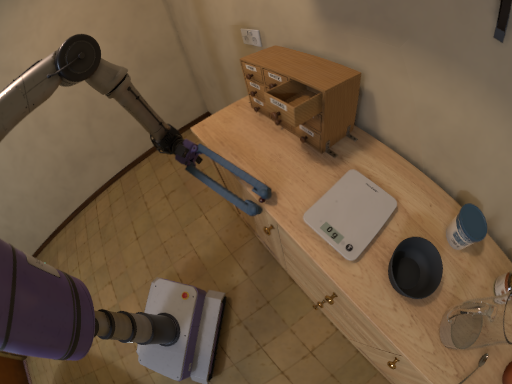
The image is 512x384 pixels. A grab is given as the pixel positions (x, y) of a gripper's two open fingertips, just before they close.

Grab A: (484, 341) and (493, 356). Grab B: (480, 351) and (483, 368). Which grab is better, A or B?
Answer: B

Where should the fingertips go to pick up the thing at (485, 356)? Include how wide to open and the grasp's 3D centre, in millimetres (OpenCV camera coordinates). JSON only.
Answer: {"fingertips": [[479, 349], [483, 370]], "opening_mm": 76, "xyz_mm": [575, 428, 182]}

